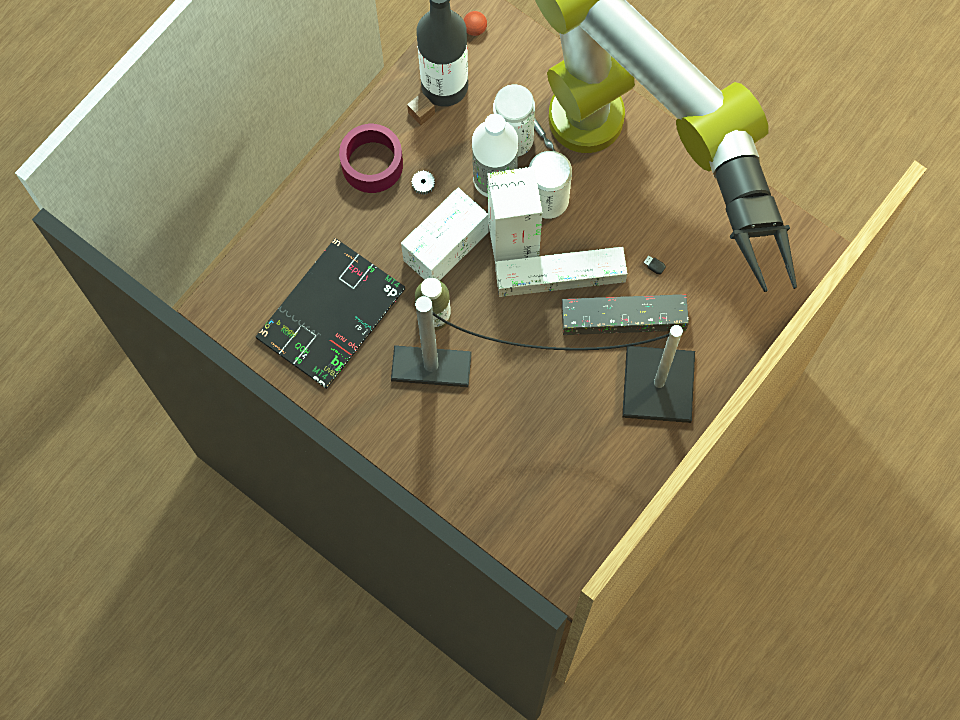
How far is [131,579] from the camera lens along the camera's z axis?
324.7cm

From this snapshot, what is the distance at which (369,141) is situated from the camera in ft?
9.118

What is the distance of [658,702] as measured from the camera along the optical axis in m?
3.175

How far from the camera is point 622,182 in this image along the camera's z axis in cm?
276.1

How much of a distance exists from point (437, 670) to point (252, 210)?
970 mm

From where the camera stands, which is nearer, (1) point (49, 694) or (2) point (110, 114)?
(2) point (110, 114)

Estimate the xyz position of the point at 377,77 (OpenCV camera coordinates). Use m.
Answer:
(-0.208, -0.573, 3.537)

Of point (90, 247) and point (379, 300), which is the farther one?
point (379, 300)

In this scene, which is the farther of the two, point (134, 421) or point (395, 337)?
point (134, 421)

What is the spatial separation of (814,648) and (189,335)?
157.5 centimetres

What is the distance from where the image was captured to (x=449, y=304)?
2639 mm

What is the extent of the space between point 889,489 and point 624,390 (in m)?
0.865

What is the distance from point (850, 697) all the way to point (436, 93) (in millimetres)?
1342

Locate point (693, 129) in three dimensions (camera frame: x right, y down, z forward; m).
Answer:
(0.306, -0.330, 2.495)

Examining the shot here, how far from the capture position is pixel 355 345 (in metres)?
2.675

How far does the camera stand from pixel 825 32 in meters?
3.558

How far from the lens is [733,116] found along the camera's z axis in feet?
8.170
